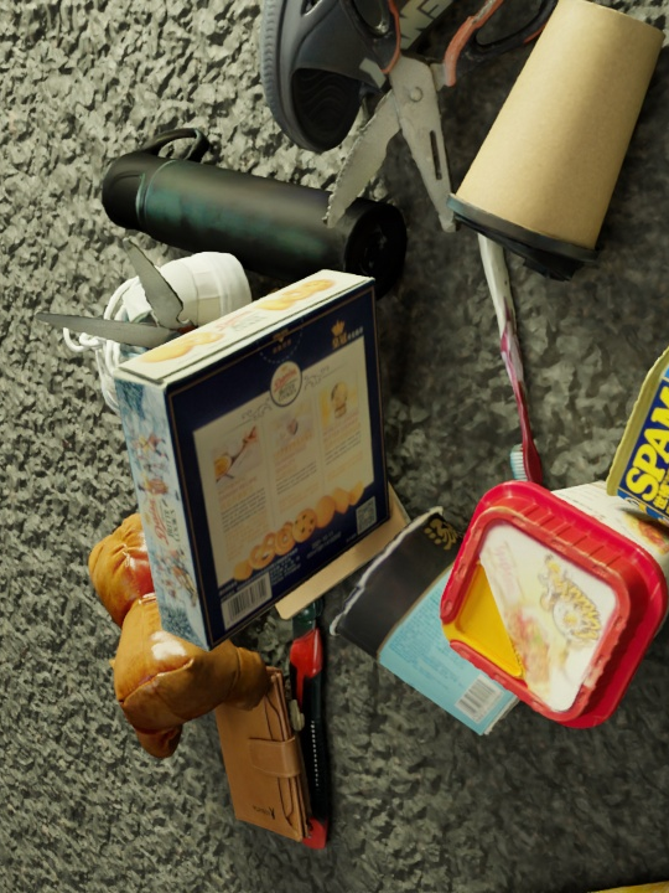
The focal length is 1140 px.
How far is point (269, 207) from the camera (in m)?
0.775
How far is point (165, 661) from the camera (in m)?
0.830
